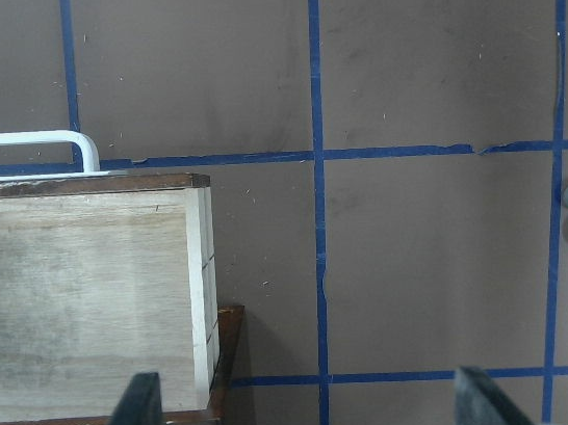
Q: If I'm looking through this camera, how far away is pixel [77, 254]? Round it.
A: Close to 37 centimeters.
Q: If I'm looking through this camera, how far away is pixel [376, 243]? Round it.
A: Close to 50 centimeters.
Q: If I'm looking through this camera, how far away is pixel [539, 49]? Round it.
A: Close to 48 centimeters.
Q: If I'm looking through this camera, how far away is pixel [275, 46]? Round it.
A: Close to 47 centimeters.
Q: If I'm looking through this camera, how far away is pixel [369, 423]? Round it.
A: Close to 53 centimeters.
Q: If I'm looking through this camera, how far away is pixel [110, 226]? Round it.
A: Close to 37 centimeters.
